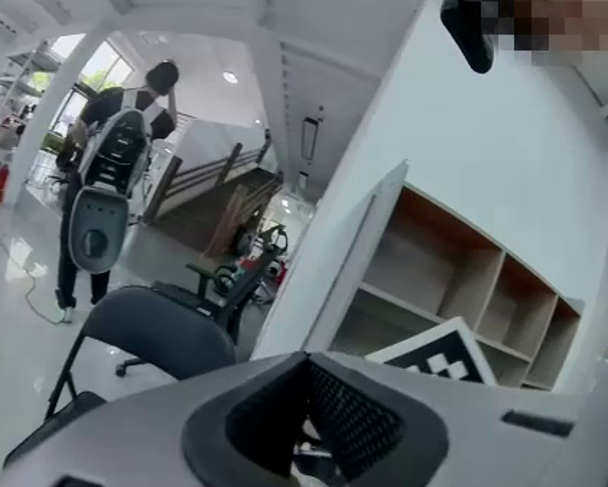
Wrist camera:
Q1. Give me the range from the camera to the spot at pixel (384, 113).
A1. 54.0cm

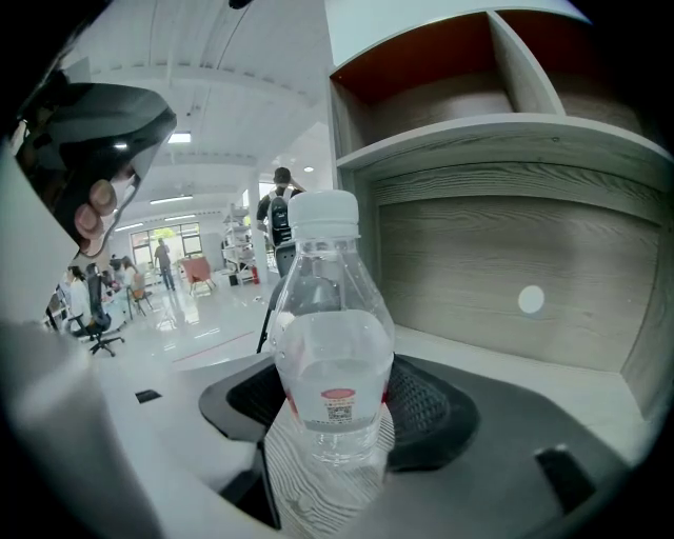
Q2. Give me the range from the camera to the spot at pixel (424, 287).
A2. 30.8cm

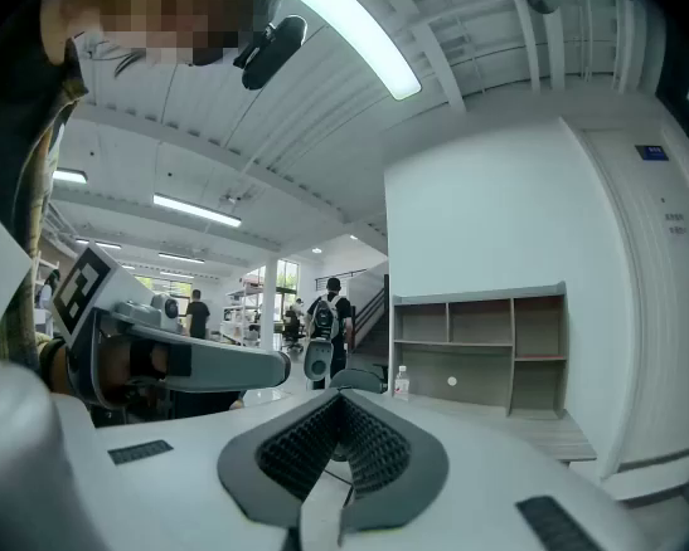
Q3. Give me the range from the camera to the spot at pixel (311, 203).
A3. 265.9cm

